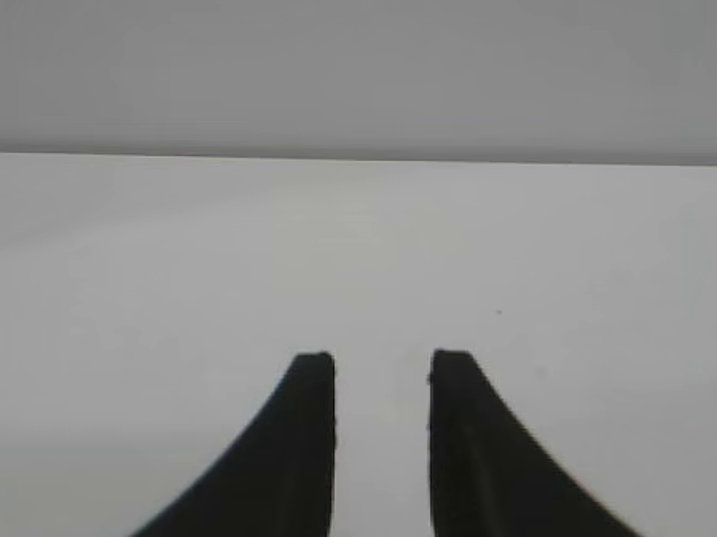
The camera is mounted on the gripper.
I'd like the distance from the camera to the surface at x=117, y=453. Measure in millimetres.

roughly 286 millimetres

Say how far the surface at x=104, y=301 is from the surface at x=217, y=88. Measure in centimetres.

roughly 15 centimetres

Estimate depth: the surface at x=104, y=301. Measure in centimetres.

roughly 33 centimetres

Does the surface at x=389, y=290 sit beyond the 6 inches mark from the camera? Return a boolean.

true

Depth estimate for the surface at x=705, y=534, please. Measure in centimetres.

roughly 27 centimetres

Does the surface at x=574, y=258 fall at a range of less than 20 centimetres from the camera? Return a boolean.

false

